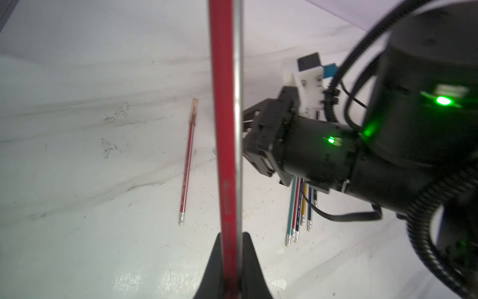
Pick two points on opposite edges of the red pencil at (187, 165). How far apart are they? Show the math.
Real size ≈ 20.3 cm
Endpoints: (180, 225), (195, 98)
Size in the image = √((195 − 180)² + (225 − 98)²) = 128 px
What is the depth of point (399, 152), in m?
0.094
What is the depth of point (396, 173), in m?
0.113
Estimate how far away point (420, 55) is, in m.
0.070
